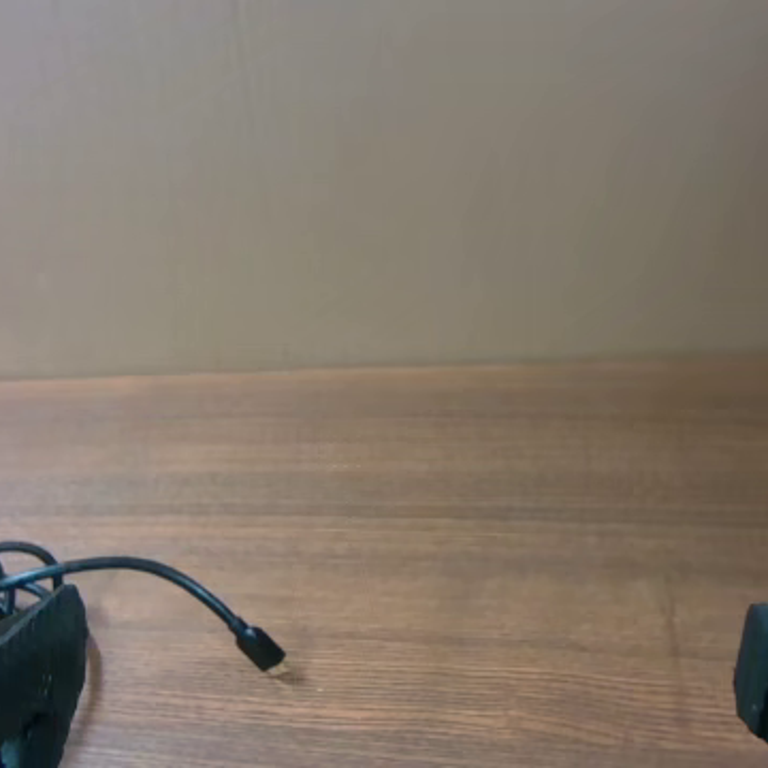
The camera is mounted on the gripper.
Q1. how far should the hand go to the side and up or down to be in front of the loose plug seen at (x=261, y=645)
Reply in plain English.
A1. The move is 76 millimetres left and 173 millimetres down.

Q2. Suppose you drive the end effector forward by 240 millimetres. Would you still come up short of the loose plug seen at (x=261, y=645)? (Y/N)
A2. N

